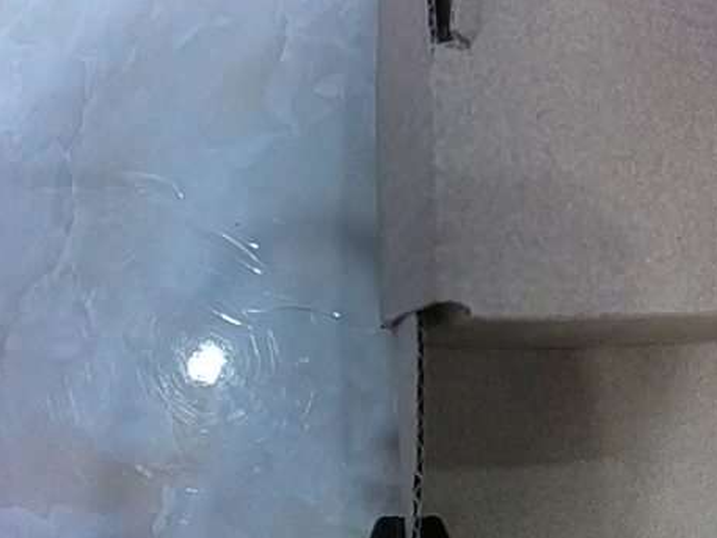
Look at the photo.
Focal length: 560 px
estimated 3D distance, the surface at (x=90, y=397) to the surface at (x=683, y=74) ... 15 cm
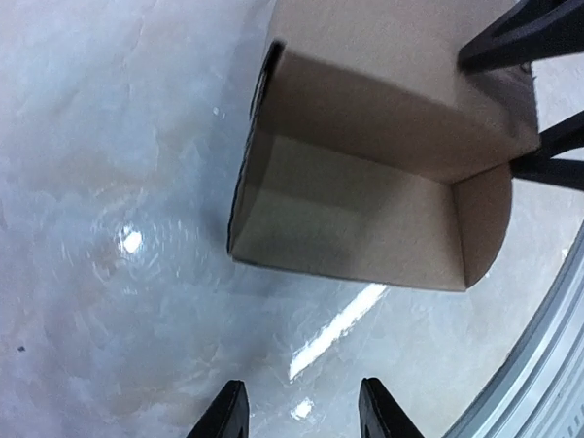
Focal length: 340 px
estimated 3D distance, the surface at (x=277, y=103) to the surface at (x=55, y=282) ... 11 cm
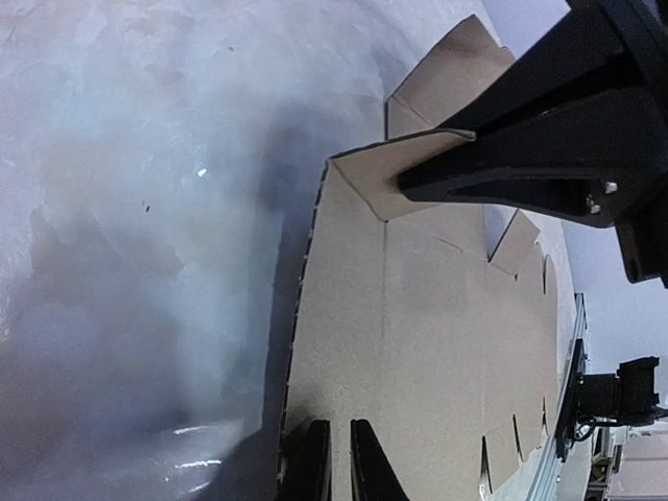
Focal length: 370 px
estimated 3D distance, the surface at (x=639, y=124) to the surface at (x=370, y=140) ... 11 cm
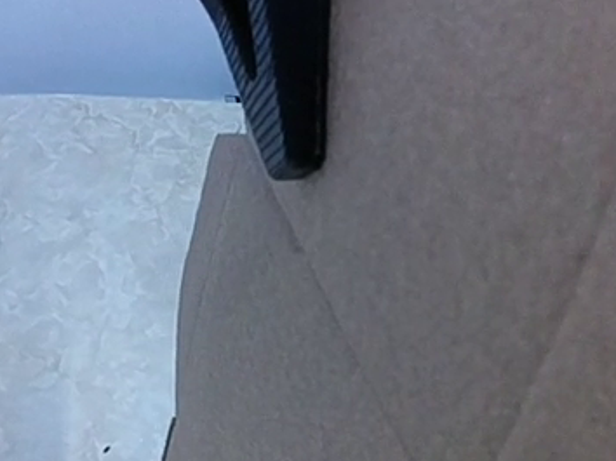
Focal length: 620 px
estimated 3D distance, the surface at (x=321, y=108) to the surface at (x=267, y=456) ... 7 cm
